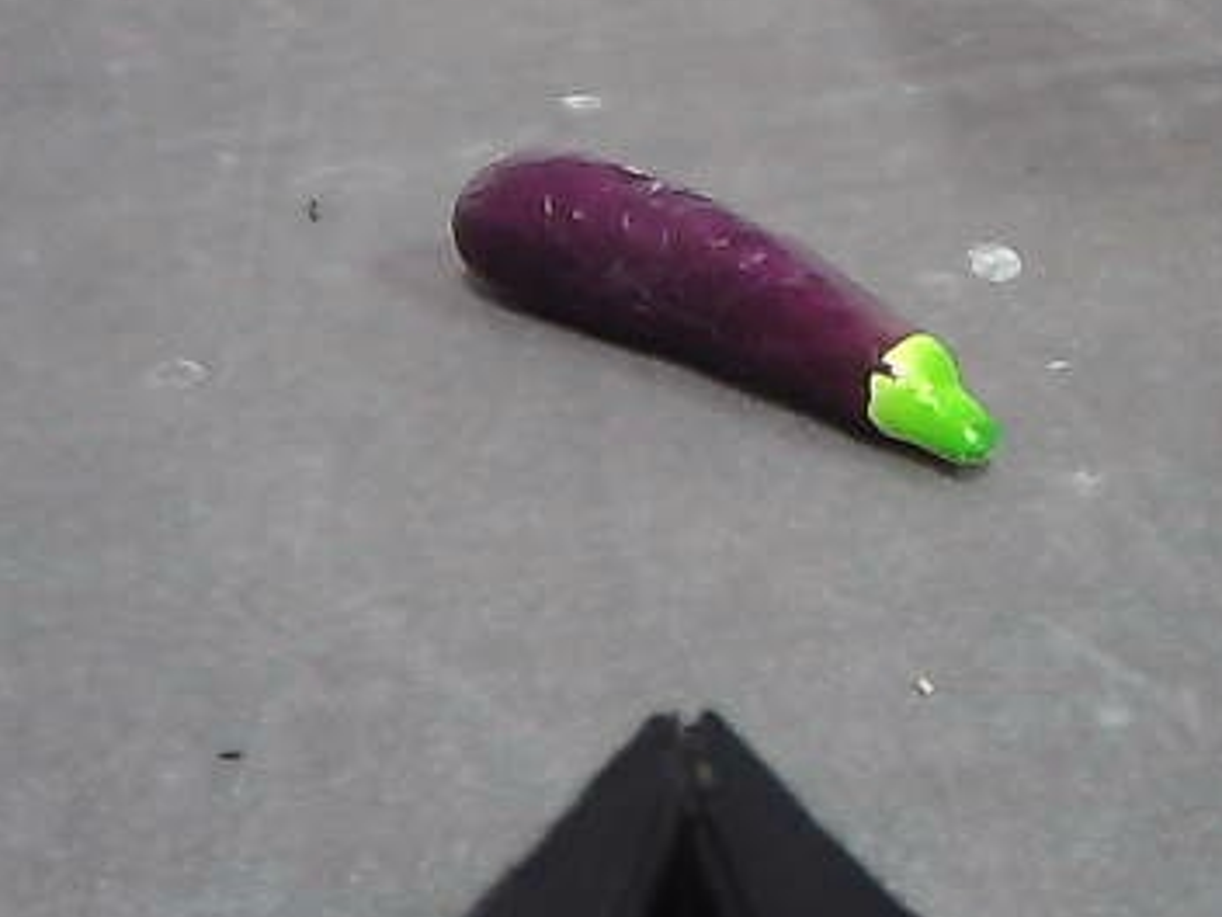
Input: The eggplant — depth in cm? Just the number.
Output: 39
Input: width of the eggplant in cm? Just the number.
Output: 4
